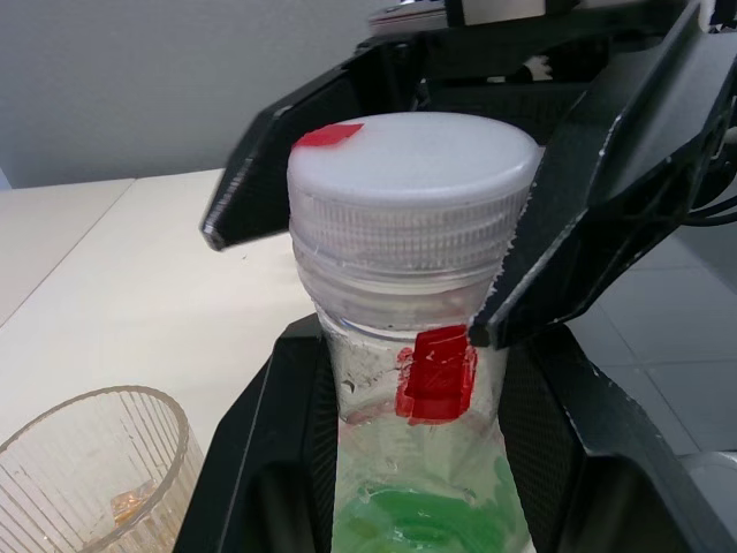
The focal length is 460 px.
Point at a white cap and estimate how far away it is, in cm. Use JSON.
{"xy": [408, 201], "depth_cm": 5.5}
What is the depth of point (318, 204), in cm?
6.1
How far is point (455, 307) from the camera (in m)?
0.062
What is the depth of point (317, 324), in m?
0.080
